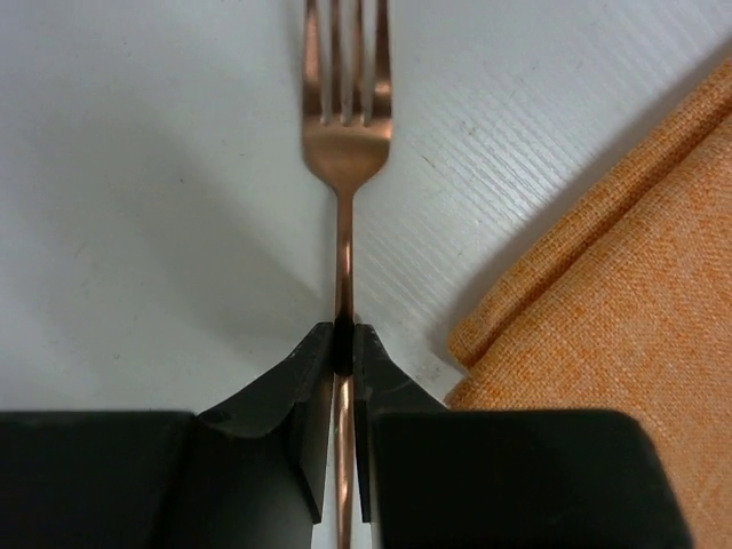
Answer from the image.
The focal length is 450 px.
Between the orange mat at (595,309) and the fork at (343,114), the distance is 3.7 inches.
The camera is separated from the fork at (343,114) by 5.1 inches.
Seen from the camera, the orange mat at (595,309) lies at a depth of 5.2 inches.
The distance from point (56,220) to point (249,148) is 2.5 inches.
